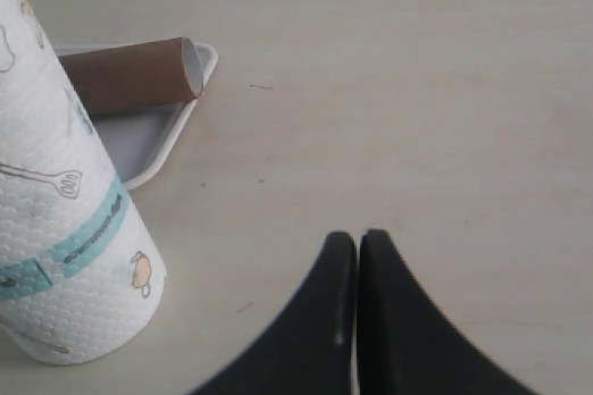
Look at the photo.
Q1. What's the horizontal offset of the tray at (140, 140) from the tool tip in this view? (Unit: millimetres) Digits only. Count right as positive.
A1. -162

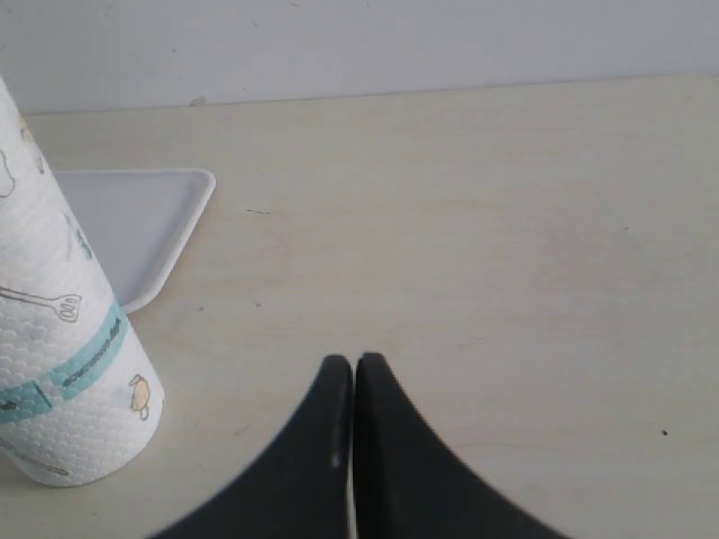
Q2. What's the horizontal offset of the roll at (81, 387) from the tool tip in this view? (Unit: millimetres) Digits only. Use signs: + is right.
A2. -124

